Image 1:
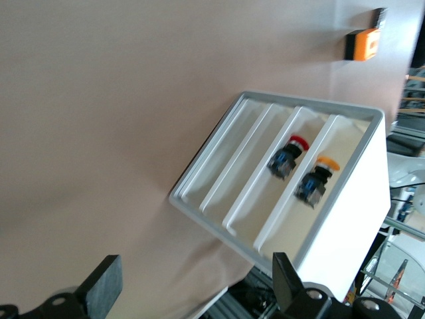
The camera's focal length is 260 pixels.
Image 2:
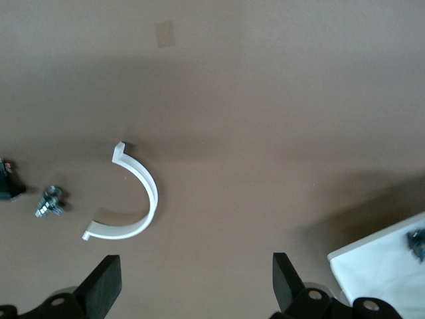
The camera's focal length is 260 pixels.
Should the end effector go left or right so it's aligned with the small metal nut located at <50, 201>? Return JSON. {"answer": "left"}
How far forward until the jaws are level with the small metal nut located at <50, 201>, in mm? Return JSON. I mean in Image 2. {"answer_mm": 259}
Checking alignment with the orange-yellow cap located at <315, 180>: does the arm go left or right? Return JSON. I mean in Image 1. {"answer": "right"}
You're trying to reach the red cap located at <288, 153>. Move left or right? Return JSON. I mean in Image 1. {"answer": "right"}
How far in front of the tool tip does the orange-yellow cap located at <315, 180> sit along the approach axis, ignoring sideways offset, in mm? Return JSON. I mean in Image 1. {"answer_mm": 236}
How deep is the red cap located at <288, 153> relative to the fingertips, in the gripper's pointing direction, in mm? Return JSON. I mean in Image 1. {"answer_mm": 288}
